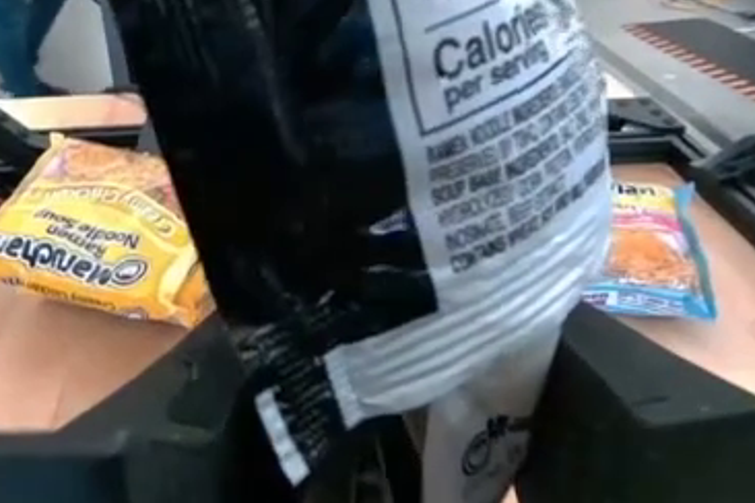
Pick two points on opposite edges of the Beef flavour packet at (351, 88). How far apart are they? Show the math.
True size ≈ 4.3 cm
Edges: (165, 156), (574, 7)
Size in pixels = √((574 − 165)² + (156 − 7)²) = 435 px
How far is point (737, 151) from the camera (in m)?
0.482
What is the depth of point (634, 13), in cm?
351.5
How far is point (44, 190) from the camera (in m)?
0.392
